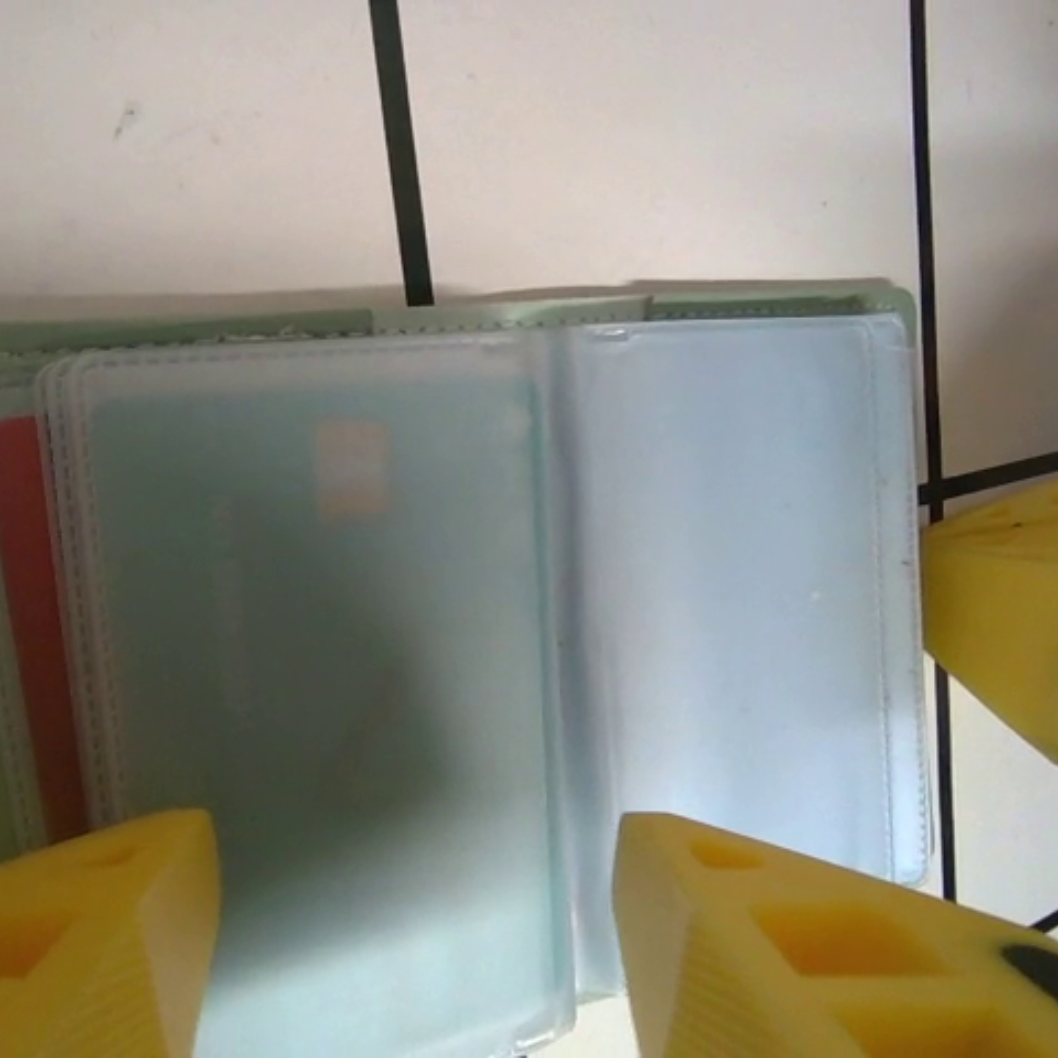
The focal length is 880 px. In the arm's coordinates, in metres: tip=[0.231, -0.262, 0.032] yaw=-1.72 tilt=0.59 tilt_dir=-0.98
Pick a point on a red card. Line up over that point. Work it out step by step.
Red card: at (12, 596)
Where the gripper would land: (374, 814)
Offset right in the image ≈ -0.039 m
Offset up in the image ≈ 0.028 m
Image right, in the arm's axes = (cos(yaw), sin(yaw)) = (cos(-1.72), sin(-1.72)) = (-0.149, -0.989)
Image up, in the arm's axes = (-sin(yaw), cos(yaw)) = (0.989, -0.149)
Move = offset right * image right + offset up * image up = -0.039 * (-0.149, -0.989) + 0.028 * (0.989, -0.149) = (0.034, 0.034) m
Target = tip + move = (0.231, -0.262) + (0.034, 0.034) = (0.265, -0.228) m
Distance to move = sqrt(0.034^2 + 0.034^2) = 0.048 m
Lined up before moving (within 0.02 m)? 0.048 >= 0.02, so no
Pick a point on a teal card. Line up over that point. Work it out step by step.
Teal card: at (296, 662)
Where the gripper would land: (374, 814)
Offset right in the image ≈ -0.009 m
Offset up in the image ≈ 0.020 m
Image right, in the arm's axes = (cos(yaw), sin(yaw)) = (cos(-1.72), sin(-1.72)) = (-0.149, -0.989)
Image up, in the arm's axes = (-sin(yaw), cos(yaw)) = (0.989, -0.149)
Move = offset right * image right + offset up * image up = -0.009 * (-0.149, -0.989) + 0.020 * (0.989, -0.149) = (0.021, 0.006) m
Target = tip + move = (0.231, -0.262) + (0.021, 0.006) = (0.252, -0.256) m
Distance to move = sqrt(0.021^2 + 0.006^2) = 0.022 m
Lined up before moving (within 0.02 m)? 0.022 >= 0.02, so no
